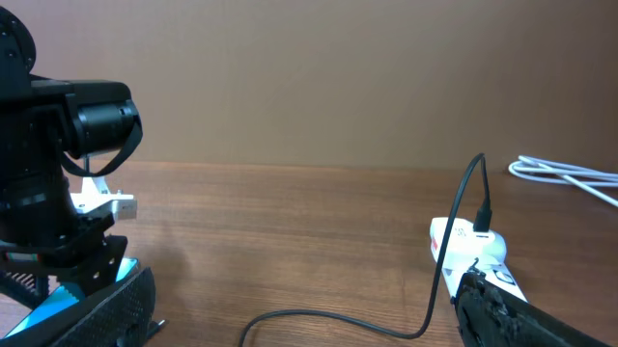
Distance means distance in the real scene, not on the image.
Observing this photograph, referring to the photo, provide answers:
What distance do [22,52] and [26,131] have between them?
0.056m

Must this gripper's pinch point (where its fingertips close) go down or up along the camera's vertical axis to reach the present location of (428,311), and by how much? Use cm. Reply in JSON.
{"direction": "down", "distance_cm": 10.6}

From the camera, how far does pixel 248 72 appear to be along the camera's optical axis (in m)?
0.591

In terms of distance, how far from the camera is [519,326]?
0.068m

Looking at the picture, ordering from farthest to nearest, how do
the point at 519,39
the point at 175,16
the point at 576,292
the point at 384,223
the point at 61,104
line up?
1. the point at 175,16
2. the point at 519,39
3. the point at 384,223
4. the point at 576,292
5. the point at 61,104

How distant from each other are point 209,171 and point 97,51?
0.316 metres

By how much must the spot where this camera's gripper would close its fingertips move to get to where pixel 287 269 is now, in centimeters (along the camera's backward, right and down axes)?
(-28.1, -2.2, 8.2)

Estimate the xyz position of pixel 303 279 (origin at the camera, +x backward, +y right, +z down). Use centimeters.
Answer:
(-36.1, -0.3, 12.3)

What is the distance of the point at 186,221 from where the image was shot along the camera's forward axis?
47.5 cm

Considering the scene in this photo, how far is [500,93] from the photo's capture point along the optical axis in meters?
0.558

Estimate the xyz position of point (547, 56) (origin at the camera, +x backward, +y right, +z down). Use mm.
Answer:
(-524, 407, -197)

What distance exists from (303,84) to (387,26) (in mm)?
176

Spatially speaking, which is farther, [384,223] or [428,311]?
[384,223]

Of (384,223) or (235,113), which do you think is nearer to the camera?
(384,223)

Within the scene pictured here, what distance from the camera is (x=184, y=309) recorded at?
323 mm

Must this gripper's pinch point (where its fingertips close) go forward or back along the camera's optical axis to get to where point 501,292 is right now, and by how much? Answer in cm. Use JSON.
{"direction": "back", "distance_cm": 1.7}

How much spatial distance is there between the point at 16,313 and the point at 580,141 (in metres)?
0.874

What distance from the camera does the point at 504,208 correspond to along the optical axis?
0.492 meters

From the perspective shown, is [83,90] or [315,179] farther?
[315,179]

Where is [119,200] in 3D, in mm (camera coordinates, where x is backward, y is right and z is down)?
(-348, -209, 31)

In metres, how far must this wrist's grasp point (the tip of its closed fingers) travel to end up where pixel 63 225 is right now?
0.259

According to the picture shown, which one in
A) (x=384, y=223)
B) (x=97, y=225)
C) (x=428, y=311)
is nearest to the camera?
(x=97, y=225)

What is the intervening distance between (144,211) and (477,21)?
0.626 metres

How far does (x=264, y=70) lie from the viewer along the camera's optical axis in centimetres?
58.7

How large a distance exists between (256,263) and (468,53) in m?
0.489

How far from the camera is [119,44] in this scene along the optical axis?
59.5cm

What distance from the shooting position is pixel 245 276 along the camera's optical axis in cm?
36.7
